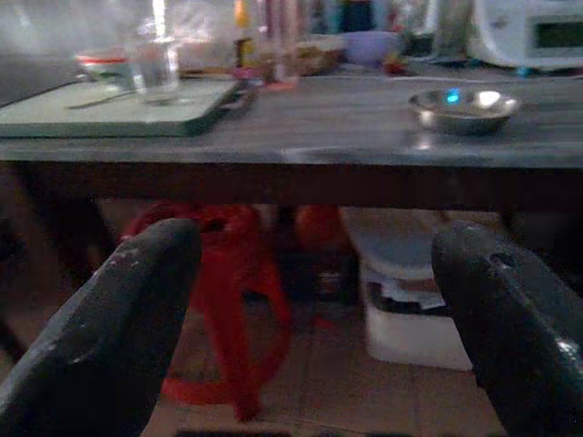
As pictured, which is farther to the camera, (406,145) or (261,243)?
(261,243)

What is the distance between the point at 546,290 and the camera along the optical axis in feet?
0.216

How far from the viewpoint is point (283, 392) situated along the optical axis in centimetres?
92.5

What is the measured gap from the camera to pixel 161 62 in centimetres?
53.7

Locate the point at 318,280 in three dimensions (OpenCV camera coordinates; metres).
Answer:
(0.068, 0.187, 1.103)

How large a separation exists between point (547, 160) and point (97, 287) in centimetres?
44.7

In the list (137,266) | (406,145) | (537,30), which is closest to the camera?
(137,266)

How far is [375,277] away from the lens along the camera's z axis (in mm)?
912

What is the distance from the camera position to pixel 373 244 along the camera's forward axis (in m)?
0.927

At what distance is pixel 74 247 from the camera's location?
2.062 feet

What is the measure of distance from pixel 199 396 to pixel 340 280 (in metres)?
0.486

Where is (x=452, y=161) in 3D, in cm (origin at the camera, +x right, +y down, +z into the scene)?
(17.0, -6.1, 40.2)

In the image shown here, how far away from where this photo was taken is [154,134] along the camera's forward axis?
0.485 m

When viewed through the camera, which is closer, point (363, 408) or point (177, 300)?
point (177, 300)

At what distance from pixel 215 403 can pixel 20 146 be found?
0.666 m

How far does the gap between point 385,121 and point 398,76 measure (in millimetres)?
295

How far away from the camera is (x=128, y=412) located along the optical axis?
6.5cm

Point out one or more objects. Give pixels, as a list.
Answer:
- glass [155, 67]
